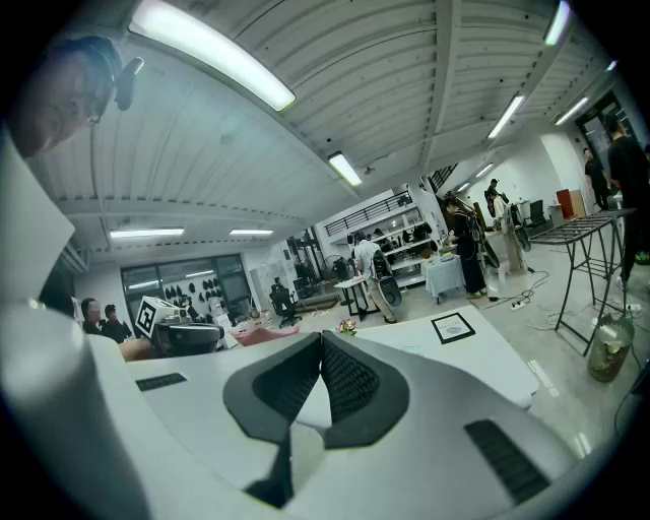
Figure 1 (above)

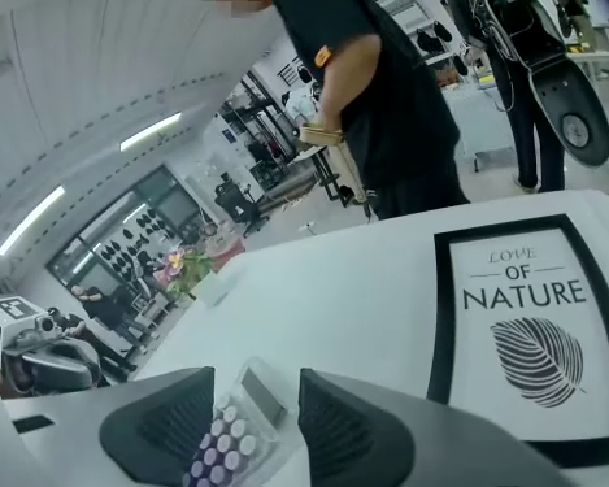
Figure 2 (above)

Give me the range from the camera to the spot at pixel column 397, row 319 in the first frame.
The depth is 7.7 feet.
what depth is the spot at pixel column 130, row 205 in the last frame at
11.2 feet or so.
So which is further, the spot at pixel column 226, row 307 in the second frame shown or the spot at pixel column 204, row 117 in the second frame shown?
The more distant is the spot at pixel column 204, row 117 in the second frame shown.
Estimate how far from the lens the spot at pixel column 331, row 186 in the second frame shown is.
Around 10.3 feet.
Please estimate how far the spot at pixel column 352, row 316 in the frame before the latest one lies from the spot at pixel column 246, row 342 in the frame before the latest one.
About 7.6 feet apart.
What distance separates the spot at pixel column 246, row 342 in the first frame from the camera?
Roughly 4.6 feet.
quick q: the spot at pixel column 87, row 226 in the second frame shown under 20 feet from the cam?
Yes
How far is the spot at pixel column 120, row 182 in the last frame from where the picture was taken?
Somewhere near 10.5 feet.
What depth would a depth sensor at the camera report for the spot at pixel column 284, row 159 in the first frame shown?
6.7 feet from the camera.
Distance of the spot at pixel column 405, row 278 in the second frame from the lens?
0.7 feet or so.
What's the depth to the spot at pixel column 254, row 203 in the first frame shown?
It's about 9.8 feet away.
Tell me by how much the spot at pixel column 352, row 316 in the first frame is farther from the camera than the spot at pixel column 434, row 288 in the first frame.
The spot at pixel column 352, row 316 in the first frame is farther by 3.3 feet.
